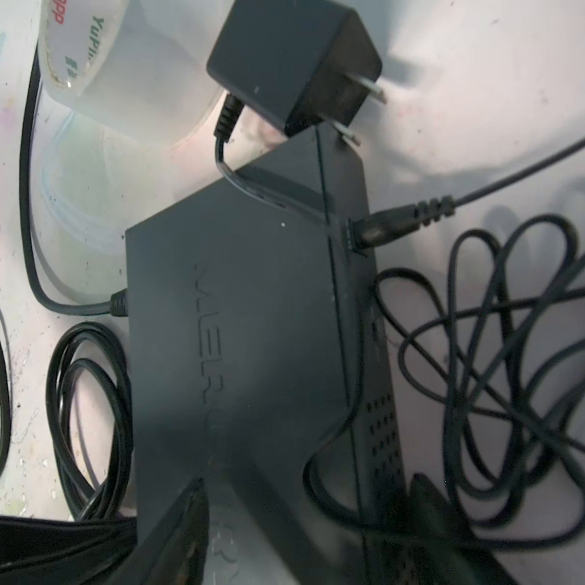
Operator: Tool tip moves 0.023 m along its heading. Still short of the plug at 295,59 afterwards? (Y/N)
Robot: Y
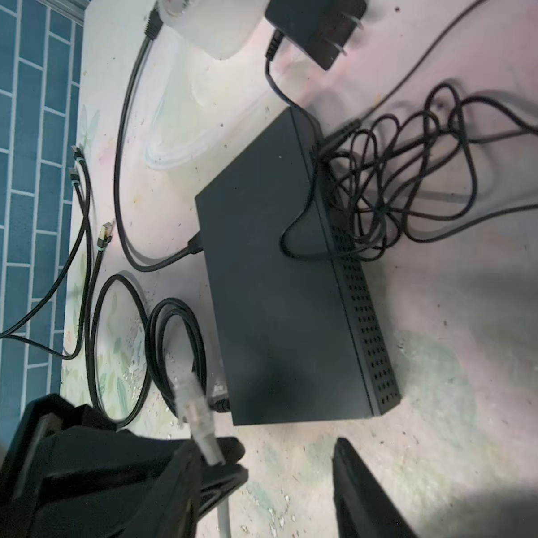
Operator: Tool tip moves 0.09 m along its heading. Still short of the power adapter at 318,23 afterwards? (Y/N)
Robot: Y
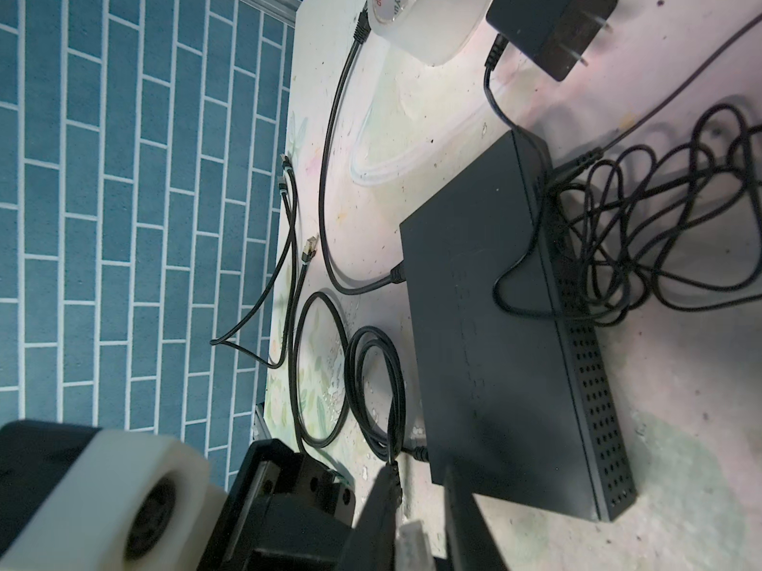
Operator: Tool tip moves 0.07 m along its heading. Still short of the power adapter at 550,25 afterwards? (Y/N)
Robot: Y
